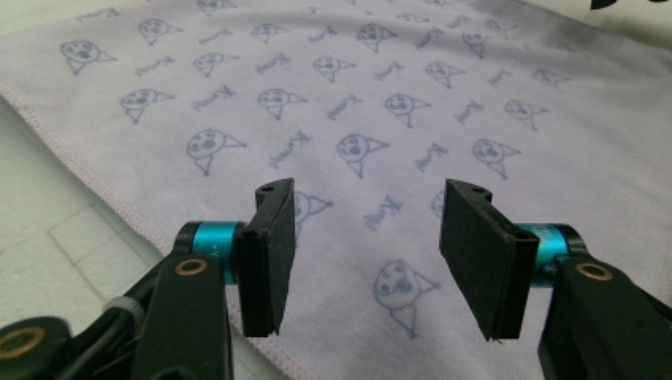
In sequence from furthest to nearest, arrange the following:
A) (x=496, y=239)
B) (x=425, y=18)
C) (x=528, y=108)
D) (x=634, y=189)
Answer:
(x=425, y=18) → (x=528, y=108) → (x=634, y=189) → (x=496, y=239)

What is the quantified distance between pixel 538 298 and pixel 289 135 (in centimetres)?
15.2

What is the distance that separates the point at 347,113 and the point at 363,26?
4.52 inches

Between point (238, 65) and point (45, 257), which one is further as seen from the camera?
point (238, 65)

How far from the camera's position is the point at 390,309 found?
0.14 metres

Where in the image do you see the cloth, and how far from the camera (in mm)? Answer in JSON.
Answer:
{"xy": [381, 102], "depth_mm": 232}

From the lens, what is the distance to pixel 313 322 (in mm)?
139

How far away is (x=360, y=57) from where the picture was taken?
26.4 centimetres

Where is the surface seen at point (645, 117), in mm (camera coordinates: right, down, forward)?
(226, -53, 249)

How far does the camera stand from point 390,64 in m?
0.26

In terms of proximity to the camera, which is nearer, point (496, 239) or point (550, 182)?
point (496, 239)

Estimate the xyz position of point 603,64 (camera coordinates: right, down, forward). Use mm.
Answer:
(227, -107, 290)

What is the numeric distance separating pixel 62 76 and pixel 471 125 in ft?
0.88

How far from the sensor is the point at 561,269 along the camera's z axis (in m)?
0.07

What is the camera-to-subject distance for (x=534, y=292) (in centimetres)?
15.3

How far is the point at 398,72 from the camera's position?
0.26 meters

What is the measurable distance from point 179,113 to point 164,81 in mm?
35

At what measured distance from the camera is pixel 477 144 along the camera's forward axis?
0.21m
